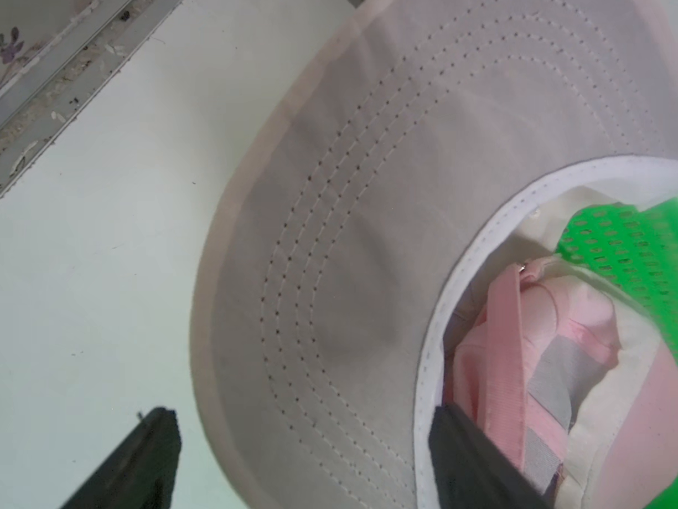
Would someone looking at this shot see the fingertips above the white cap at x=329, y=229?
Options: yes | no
no
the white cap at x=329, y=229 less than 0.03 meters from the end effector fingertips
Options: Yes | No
No
